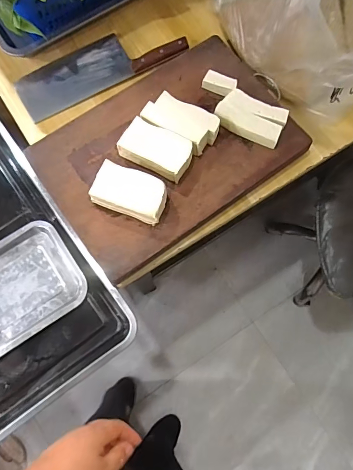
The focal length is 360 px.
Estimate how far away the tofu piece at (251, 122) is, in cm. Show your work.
Endpoints: (218, 103), (282, 130)
Actual size ≈ 12.6 cm
Size in pixels = √((282 − 218)² + (130 − 103)²) = 69 px
Distance from the camera = focal length × actual size / size in pixels = 360 × 12.6 / 69 = 65.7 cm
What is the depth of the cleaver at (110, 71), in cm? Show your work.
Endpoints: (27, 111), (184, 37)
Actual size ≈ 35.2 cm
Size in pixels = √((184 − 27)² + (111 − 37)²) = 174 px
Distance from the camera = focal length × actual size / size in pixels = 360 × 35.2 / 174 = 72.8 cm
